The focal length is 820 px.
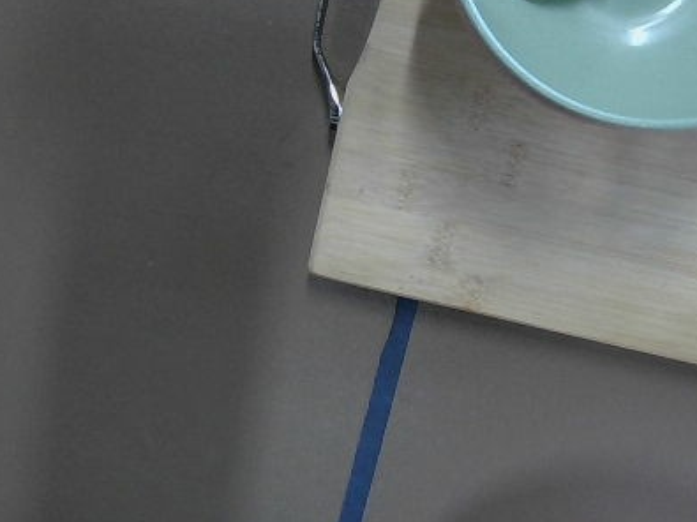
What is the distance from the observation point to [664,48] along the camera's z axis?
0.938ft

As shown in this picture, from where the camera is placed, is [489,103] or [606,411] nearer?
[489,103]

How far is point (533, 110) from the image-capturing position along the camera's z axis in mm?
318

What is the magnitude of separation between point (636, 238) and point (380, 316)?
10.9 centimetres

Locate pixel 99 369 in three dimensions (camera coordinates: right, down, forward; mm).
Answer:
(-104, 45, 353)

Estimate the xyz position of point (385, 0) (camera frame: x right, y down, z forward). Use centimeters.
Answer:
(1.4, -10.2, 31.5)

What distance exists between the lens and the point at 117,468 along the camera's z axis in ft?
1.176

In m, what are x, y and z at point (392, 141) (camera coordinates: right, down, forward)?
(0.018, -0.047, 0.323)

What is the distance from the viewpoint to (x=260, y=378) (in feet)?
1.146

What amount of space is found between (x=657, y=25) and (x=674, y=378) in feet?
0.478

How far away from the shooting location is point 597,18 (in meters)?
0.294

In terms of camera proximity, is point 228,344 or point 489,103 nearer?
point 489,103

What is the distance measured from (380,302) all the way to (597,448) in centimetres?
11.1

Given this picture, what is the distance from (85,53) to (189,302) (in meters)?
0.110

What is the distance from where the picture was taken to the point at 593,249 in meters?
0.325

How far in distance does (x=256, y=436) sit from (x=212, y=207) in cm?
9.9

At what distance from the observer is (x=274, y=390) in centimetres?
35.0

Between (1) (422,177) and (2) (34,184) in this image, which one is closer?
(1) (422,177)

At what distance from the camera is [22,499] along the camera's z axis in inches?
14.30

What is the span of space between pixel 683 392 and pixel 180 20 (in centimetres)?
25.9

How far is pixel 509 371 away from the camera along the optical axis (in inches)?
13.45
